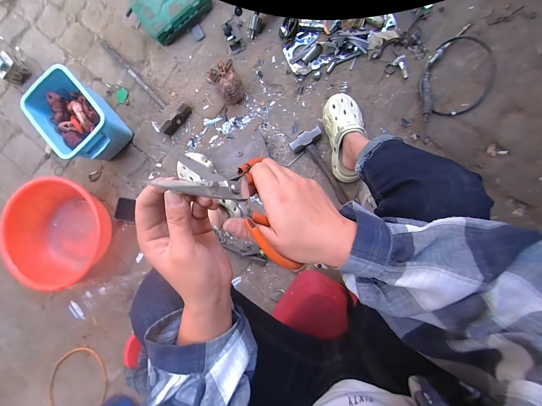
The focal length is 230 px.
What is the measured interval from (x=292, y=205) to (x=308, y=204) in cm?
1.9

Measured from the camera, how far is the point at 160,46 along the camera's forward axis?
808 mm

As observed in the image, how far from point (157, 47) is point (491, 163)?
108.7 centimetres

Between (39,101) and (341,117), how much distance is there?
91.5cm

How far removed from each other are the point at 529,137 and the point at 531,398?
0.675 meters

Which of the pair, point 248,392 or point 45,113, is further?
point 45,113

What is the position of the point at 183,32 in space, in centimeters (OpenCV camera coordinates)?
(-29.4, -57.4, 78.2)

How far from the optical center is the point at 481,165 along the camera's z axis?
2.019 ft

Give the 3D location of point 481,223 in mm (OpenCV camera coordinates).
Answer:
(220, 21, 243)

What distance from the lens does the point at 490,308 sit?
0.718ft

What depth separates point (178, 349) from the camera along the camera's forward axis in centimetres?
24.3

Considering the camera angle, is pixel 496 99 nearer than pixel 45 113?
Yes

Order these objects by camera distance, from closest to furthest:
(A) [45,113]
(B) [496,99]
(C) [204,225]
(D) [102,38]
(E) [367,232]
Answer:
(E) [367,232] < (C) [204,225] < (B) [496,99] < (A) [45,113] < (D) [102,38]

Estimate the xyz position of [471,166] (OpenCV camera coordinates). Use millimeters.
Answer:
(546, -99, 633)

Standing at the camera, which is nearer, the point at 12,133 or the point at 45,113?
the point at 45,113

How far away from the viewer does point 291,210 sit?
0.774 ft

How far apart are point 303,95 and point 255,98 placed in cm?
15.6

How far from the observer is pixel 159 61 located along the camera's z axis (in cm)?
81.2

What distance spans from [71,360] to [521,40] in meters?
1.727

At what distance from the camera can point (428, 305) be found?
0.218 m

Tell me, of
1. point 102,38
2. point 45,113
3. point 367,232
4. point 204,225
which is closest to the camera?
point 367,232

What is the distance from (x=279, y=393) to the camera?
369mm

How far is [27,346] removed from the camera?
2.884 ft
